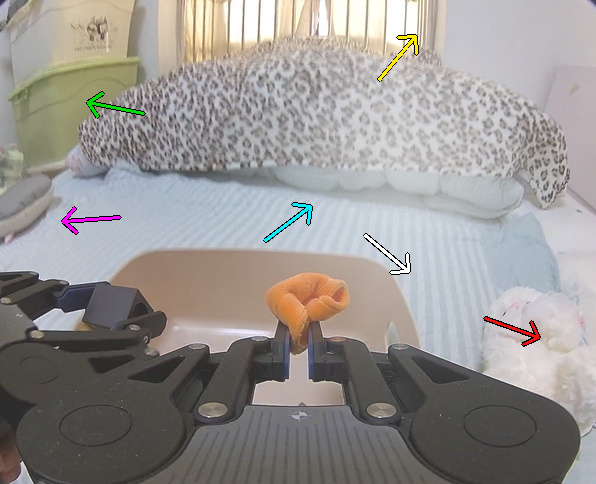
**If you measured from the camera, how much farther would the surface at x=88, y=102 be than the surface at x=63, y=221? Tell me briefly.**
Looks like 14.9 inches.

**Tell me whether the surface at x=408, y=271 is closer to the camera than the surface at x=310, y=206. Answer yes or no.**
Yes.

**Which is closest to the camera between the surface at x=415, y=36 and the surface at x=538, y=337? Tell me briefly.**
I'd say the surface at x=538, y=337.

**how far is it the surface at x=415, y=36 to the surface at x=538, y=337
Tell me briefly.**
Just about 73.3 inches.

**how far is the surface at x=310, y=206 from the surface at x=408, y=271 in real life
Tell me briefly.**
Approximately 11.1 inches.

